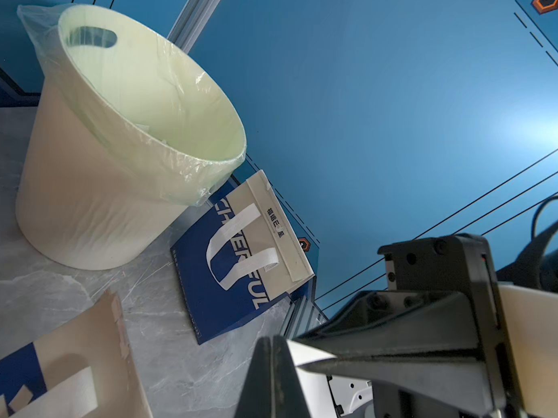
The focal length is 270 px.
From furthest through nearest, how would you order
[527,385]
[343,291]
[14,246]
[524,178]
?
[343,291]
[524,178]
[14,246]
[527,385]

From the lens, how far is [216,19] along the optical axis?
2.205ft

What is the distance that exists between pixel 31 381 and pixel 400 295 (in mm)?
264

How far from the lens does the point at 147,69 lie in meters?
0.458

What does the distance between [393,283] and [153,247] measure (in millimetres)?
509

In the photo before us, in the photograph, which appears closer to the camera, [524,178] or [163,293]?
[163,293]

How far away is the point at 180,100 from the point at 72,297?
1.167ft

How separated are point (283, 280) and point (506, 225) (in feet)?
1.745

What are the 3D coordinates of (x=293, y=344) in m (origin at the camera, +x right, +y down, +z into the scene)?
(0.006, 0.052, 0.115)

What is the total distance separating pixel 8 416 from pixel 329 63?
699 mm

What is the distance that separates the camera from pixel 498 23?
20.04 inches

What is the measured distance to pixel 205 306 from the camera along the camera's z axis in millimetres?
497

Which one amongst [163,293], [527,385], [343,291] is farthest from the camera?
[343,291]

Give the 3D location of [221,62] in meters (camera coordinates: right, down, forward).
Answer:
(-0.154, -0.365, 0.704)

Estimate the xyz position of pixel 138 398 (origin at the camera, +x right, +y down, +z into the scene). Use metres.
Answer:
(-0.092, 0.116, 0.181)

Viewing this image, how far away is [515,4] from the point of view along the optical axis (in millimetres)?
493

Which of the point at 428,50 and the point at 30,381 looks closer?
the point at 30,381

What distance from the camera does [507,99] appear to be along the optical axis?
0.542 meters

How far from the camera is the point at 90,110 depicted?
0.263 metres

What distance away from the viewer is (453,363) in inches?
4.84

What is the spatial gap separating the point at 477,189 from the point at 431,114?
0.188m

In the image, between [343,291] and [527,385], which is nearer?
[527,385]

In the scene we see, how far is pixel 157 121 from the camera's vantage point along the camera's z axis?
52.2 centimetres
